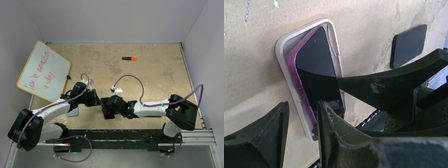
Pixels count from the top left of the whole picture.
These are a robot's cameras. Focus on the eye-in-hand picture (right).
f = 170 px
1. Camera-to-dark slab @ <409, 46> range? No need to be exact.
352 millimetres or so.
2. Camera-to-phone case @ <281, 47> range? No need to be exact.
159 millimetres or so.
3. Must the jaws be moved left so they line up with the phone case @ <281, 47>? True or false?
True
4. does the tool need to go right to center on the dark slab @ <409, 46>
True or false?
True
